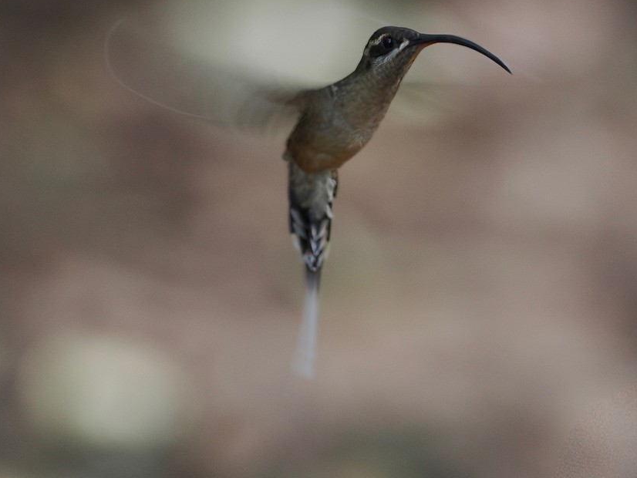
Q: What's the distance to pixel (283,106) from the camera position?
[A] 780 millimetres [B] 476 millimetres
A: B
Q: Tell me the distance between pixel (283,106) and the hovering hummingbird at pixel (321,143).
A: 23 millimetres.
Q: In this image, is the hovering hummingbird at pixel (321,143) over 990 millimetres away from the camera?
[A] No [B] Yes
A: A
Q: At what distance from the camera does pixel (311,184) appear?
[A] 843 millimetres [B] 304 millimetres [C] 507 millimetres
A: C
